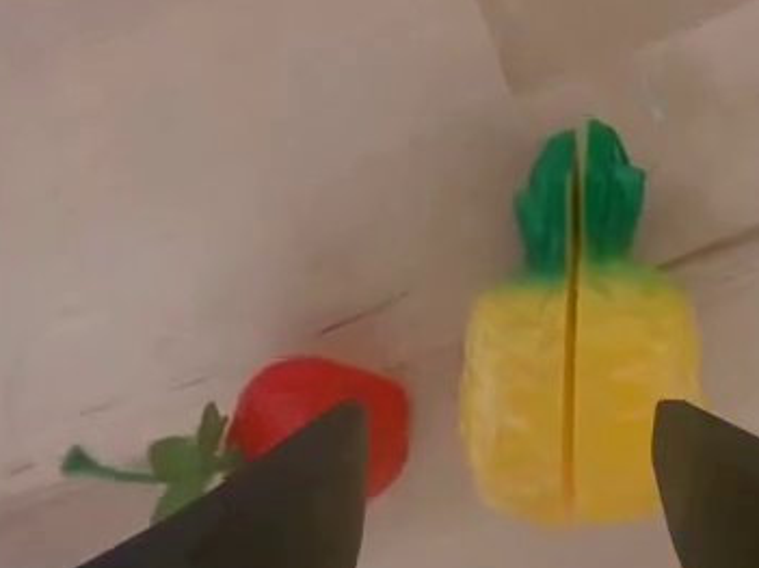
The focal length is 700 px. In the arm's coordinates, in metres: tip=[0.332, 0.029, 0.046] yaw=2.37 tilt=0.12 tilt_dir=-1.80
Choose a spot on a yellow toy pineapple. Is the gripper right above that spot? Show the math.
Yellow toy pineapple: pixel (576, 376)
Where the gripper would land: (517, 372)
Error right in the picture ≈ 0.010 m
Error up in the picture ≈ 0.000 m
Picture right, in the arm's axes = (cos(yaw), sin(yaw)) = (cos(2.37), sin(2.37)) = (-0.717, 0.697)
Picture up, in the arm's axes = (-sin(yaw), cos(yaw)) = (-0.697, -0.717)
Move = error right × picture right + error up × picture up = 0.010 × (-0.717, 0.697) + 0.000 × (-0.697, -0.717) = (-0.007, 0.007) m
Target = tip + move = (0.332, 0.029) + (-0.007, 0.007) = (0.325, 0.036) m
Length of the move = √((-0.007)² + 0.007²) = 0.010 m
Lined up (within 0.02 m)? 0.010 < 0.02, so yes
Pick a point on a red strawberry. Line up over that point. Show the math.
Red strawberry: pixel (297, 389)
Where the gripper would land: (517, 372)
Error right in the picture ≈ -0.045 m
Error up in the picture ≈ -0.009 m
Picture right, in the arm's axes = (cos(yaw), sin(yaw)) = (cos(2.37), sin(2.37)) = (-0.717, 0.697)
Picture up, in the arm's axes = (-sin(yaw), cos(yaw)) = (-0.697, -0.717)
Move = error right × picture right + error up × picture up = -0.045 × (-0.717, 0.697) + (-0.009) × (-0.697, -0.717) = (0.039, -0.025) m
Target = tip + move = (0.332, 0.029) + (0.039, -0.025) = (0.371, 0.004) m
Length of the move = √(0.039² + (-0.025)²) = 0.046 m
Lined up to begin with (within 0.02 m)? 0.046 ≥ 0.02, so no
